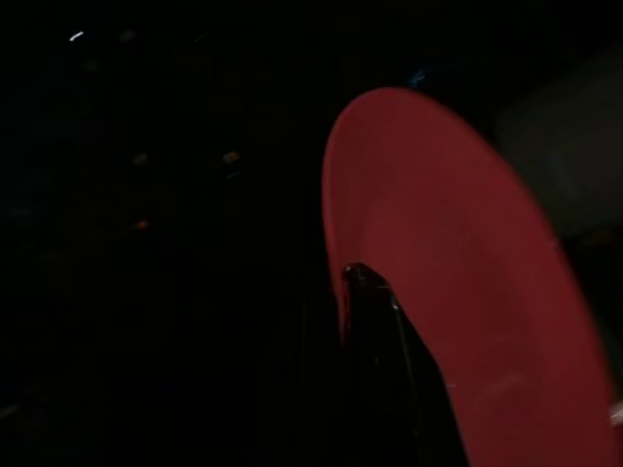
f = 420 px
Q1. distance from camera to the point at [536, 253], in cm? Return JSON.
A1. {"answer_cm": 20.1}

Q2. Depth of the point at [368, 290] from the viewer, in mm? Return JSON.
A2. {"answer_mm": 87}

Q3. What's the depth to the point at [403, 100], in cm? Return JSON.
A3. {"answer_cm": 15.7}

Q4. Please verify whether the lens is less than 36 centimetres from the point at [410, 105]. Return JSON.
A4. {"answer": true}

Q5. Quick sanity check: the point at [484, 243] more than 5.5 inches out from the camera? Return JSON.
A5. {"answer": true}

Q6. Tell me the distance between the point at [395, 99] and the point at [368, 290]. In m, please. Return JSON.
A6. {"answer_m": 0.091}

